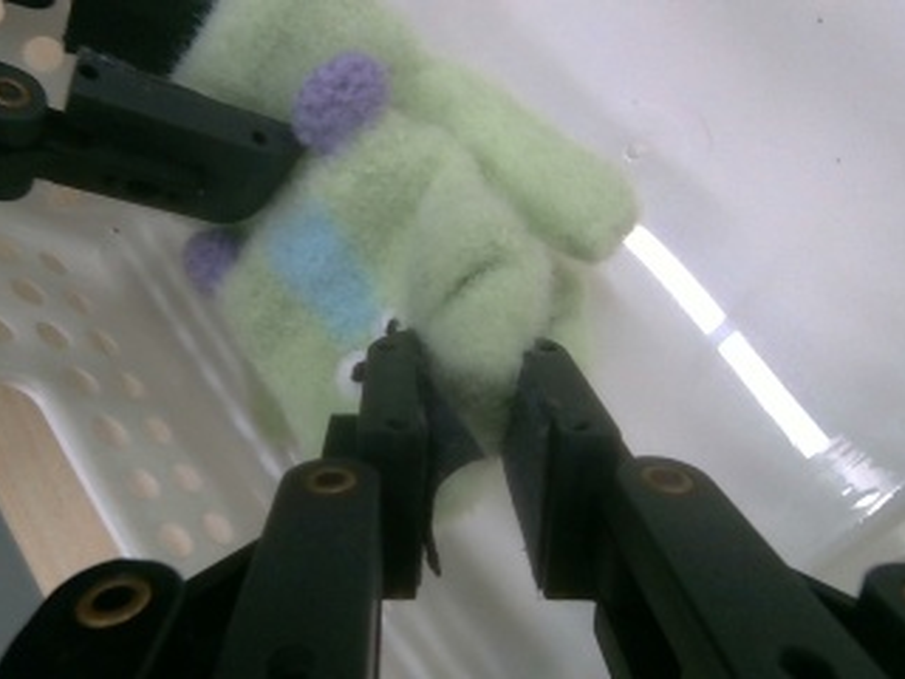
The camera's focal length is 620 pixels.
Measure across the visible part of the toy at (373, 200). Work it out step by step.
True size ~ 7.8 cm
Opposite edges: (256, 367), (466, 69)
Apparent size = sqrt((466 - 256)**2 + (367 - 69)**2) = 365 px
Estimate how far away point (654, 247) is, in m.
0.15
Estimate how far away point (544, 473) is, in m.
0.08
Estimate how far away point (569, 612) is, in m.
0.14
